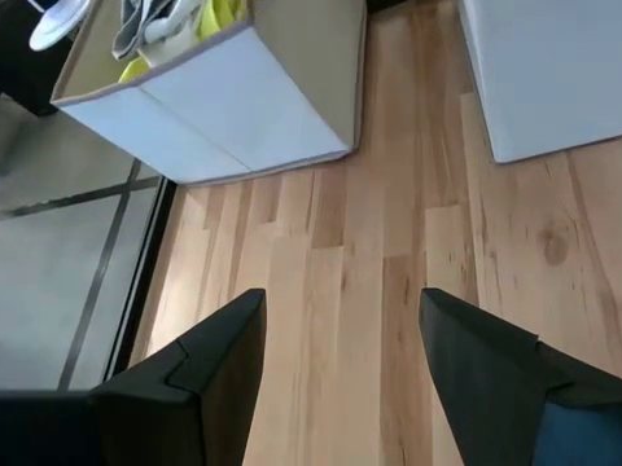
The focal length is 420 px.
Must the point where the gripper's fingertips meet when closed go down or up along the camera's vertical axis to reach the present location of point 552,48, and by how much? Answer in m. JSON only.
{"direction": "up", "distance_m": 0.154}

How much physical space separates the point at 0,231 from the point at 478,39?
10.568 feet

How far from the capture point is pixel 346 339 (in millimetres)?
406

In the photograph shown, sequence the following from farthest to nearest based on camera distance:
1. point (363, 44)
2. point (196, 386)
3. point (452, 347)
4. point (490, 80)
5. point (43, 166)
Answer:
point (43, 166)
point (363, 44)
point (490, 80)
point (452, 347)
point (196, 386)

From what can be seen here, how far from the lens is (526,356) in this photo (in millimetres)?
68

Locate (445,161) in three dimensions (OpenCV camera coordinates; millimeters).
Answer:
(144, -78, 453)

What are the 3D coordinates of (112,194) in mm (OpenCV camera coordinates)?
(-1114, -214, 2339)

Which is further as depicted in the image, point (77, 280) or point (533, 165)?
point (77, 280)

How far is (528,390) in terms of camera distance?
0.06 m

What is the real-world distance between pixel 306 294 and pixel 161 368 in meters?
0.39

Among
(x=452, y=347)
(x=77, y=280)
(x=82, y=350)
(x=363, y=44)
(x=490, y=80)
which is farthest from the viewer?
(x=77, y=280)

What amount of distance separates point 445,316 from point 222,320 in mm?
47

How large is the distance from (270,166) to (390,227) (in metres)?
0.18

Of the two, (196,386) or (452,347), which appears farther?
(452,347)

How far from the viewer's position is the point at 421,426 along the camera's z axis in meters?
0.34

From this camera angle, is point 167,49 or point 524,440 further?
point 167,49

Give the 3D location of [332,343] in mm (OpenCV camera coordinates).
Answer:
(21, 109, 411)

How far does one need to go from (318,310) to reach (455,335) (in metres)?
0.35

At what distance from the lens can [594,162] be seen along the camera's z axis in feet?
1.25

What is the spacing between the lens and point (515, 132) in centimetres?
38.2

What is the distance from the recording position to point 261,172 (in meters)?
0.56

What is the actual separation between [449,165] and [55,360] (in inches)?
81.75

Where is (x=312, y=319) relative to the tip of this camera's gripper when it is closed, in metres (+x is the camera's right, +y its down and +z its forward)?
(-0.008, 0.069, 0.324)

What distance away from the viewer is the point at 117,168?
2.45 meters

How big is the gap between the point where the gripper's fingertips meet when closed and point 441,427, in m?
0.28

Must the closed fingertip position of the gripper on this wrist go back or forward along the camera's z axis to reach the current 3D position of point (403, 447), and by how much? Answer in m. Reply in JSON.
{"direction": "forward", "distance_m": 0.233}

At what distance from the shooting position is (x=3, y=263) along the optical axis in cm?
250.7
